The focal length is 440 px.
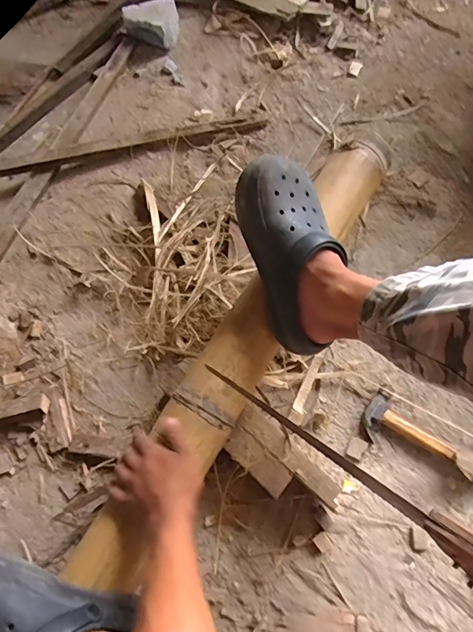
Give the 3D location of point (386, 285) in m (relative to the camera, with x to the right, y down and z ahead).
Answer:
(0.167, -0.034, 0.495)

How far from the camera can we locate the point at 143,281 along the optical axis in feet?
2.69

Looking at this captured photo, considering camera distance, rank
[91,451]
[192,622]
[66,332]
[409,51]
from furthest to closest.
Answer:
[409,51] > [66,332] > [91,451] > [192,622]

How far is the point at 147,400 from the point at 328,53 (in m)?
0.97

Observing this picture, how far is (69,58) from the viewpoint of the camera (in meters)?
1.05

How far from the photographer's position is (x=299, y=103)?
1043 mm

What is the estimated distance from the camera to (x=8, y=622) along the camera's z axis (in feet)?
1.43

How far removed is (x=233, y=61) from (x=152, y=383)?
0.81m

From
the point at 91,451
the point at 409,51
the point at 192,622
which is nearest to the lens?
the point at 192,622

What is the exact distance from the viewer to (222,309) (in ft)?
2.56

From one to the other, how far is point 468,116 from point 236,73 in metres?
0.55

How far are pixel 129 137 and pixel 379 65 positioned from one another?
64.4 cm

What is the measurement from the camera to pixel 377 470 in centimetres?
70.7

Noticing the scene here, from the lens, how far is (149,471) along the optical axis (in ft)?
1.76

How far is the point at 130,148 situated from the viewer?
3.083ft

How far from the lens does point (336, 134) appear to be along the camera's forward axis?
1.00 m

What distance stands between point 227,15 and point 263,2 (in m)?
0.09

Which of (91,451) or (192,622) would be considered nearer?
(192,622)

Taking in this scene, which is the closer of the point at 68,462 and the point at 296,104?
the point at 68,462

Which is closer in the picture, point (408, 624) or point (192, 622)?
point (192, 622)

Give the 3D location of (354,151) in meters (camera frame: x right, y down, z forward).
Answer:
(0.193, -0.269, 0.727)

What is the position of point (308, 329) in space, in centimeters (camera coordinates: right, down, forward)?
(9.6, 1.8, 59.2)

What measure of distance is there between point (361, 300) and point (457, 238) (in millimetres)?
509
